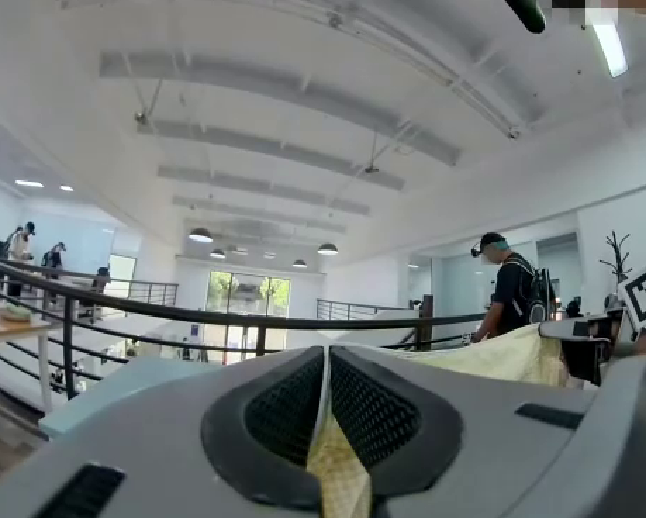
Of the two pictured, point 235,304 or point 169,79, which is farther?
point 235,304

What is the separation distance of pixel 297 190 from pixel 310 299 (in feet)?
12.540

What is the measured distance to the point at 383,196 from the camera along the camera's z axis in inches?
199.48

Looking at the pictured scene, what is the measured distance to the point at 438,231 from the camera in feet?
12.573

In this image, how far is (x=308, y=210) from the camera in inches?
235.11

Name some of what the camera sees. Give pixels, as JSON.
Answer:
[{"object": "yellow cloth", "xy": [341, 480]}]

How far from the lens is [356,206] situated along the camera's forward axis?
5695mm

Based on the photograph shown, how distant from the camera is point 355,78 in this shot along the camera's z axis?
6.739ft

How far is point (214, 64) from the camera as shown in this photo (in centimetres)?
181.7

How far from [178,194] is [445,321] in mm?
6668

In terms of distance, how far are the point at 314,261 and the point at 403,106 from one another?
5.894 meters

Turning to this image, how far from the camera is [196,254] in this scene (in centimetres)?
642.9

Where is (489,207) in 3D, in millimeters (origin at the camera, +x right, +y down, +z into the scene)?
(2694, -797, 2871)

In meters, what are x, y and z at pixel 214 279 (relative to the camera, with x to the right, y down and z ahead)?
(-3.480, 0.689, 6.433)

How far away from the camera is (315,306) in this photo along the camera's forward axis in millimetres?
7387

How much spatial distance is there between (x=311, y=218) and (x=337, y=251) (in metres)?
1.535

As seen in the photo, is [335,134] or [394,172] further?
[394,172]
